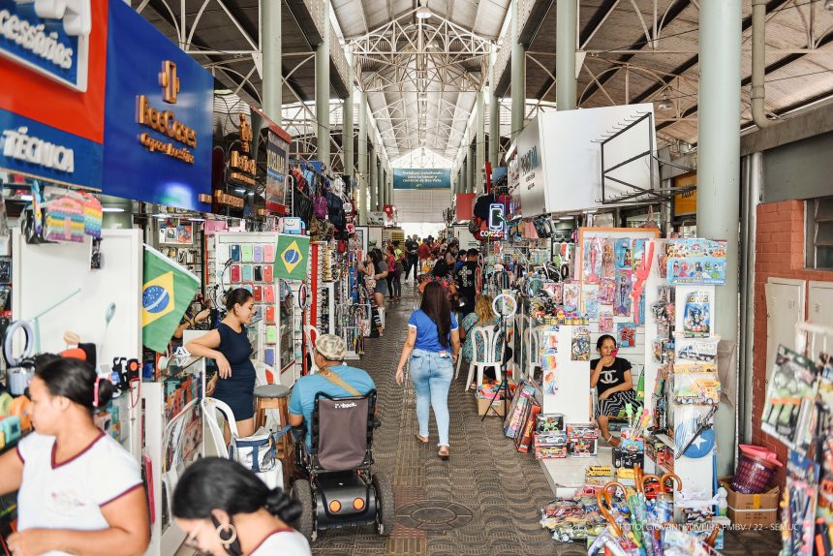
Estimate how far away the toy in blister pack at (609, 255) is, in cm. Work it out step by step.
Endpoints: (608, 238), (608, 278)
Physical size ~ 36.3 cm
Size in pixels = 278 - 238 = 40 px
Focal length ~ 700 px
Distance from the camera = focal length * physical size / size in pixels = 700 * 36.3 / 40 = 635.2 cm
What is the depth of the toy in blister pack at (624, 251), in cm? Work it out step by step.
Endpoints: (623, 238), (623, 269)
Physical size ~ 28.6 cm
Size in pixels = 269 - 238 = 31 px
Distance from the camera = focal length * physical size / size in pixels = 700 * 28.6 / 31 = 645.8 cm
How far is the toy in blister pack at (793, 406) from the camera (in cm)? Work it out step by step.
Endpoints: (802, 354), (786, 446)
Physical size ~ 33.1 cm
Size in pixels = sqrt((802 - 786)**2 + (446 - 354)**2) = 93 px
Distance from the camera = focal length * physical size / size in pixels = 700 * 33.1 / 93 = 249.1 cm
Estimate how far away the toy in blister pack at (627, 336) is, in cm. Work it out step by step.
Endpoints: (626, 322), (626, 347)
Physical size ~ 24.3 cm
Size in pixels = 347 - 322 = 25 px
Distance from the camera = focal length * physical size / size in pixels = 700 * 24.3 / 25 = 680.4 cm
